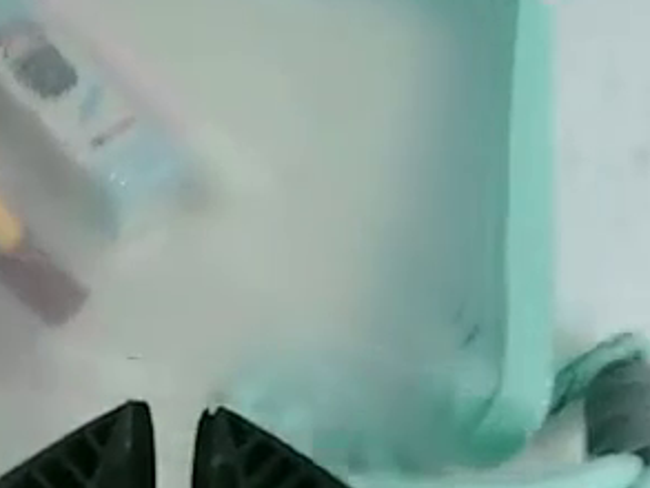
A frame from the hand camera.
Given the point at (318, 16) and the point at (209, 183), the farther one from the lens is the point at (318, 16).
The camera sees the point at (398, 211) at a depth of 8.9 in.
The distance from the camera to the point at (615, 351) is 8.2 in.
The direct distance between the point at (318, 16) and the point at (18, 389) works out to 4.8 in.
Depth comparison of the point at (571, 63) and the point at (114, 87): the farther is the point at (571, 63).
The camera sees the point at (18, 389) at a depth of 7.1 in.
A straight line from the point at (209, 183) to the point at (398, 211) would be 1.7 in long.
